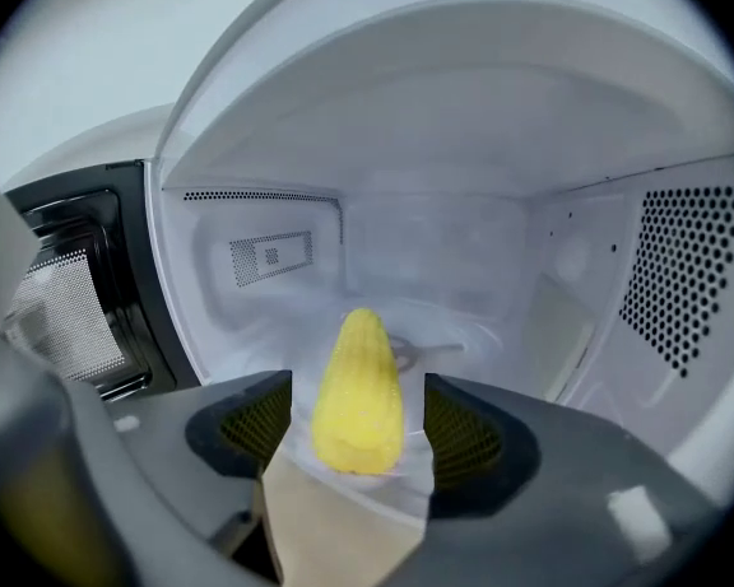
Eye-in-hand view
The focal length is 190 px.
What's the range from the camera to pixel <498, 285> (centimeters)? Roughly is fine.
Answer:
25
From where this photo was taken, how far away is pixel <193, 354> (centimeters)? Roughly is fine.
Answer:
15
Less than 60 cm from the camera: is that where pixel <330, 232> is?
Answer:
Yes
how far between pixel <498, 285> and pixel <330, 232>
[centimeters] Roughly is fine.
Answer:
28
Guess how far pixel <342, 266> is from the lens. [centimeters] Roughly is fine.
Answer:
36
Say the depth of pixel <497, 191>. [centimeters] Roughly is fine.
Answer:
20
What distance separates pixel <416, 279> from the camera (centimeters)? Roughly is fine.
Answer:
31
